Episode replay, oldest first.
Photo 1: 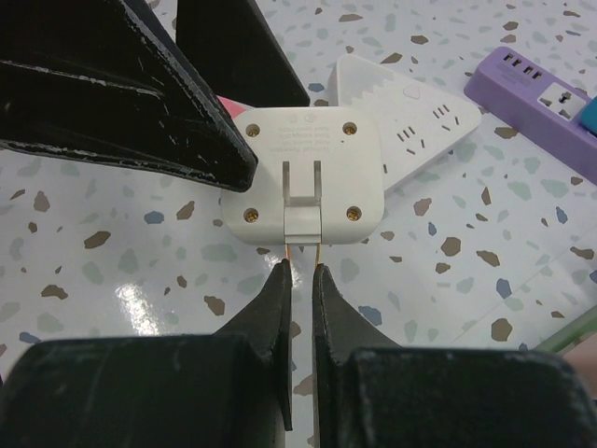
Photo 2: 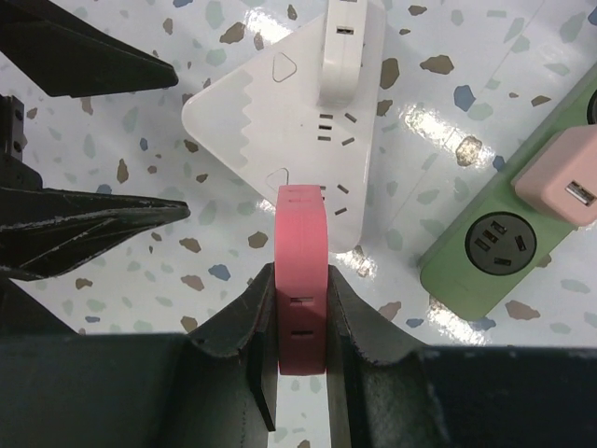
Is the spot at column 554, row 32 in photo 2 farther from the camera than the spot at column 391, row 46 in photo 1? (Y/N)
N

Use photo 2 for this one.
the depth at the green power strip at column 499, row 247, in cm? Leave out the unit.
20

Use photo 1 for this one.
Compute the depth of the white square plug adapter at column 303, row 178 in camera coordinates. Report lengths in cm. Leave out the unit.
14

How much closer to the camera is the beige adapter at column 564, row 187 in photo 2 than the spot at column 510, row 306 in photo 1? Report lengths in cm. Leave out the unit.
12

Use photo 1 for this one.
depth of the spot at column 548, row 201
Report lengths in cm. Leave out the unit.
32

